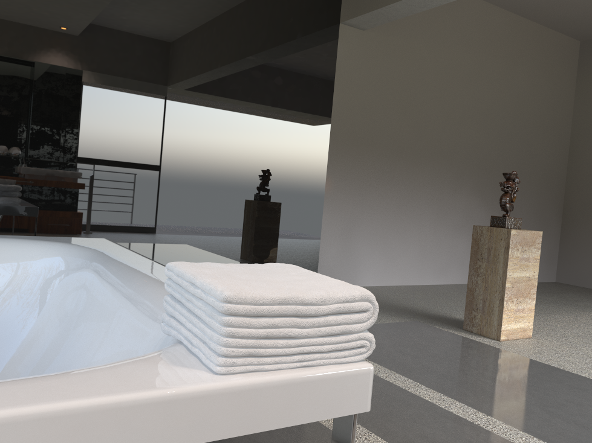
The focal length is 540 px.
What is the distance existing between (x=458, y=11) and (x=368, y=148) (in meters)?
1.81

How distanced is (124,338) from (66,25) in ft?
9.07

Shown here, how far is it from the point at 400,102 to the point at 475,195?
1.45 m

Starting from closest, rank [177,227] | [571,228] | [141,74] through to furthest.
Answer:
[141,74] < [177,227] < [571,228]

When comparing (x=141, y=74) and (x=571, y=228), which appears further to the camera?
(x=571, y=228)

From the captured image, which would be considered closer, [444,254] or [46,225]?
[46,225]

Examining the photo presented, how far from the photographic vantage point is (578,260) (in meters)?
6.48

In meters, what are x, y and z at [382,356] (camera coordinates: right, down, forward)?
(0.44, 0.70, 2.76)

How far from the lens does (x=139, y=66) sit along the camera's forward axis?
12.3 feet

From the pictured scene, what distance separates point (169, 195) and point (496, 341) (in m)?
2.44

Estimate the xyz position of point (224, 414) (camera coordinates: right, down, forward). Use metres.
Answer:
(-0.10, 0.28, 0.78)

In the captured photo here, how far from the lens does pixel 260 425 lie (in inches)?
32.3

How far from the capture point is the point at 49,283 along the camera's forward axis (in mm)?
2115

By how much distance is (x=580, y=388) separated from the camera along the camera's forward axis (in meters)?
2.52

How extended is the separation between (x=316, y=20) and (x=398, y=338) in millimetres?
2763

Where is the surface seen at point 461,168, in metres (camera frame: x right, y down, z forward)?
(1.73, -0.55, 5.60)

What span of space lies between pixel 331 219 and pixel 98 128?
82.0 inches

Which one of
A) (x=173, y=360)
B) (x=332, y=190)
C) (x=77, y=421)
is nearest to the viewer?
(x=77, y=421)

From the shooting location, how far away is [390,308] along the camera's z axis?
4077 millimetres

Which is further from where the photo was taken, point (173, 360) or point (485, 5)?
point (485, 5)

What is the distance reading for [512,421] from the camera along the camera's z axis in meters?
2.05

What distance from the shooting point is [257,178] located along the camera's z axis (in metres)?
4.31

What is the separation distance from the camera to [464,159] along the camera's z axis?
5620 mm
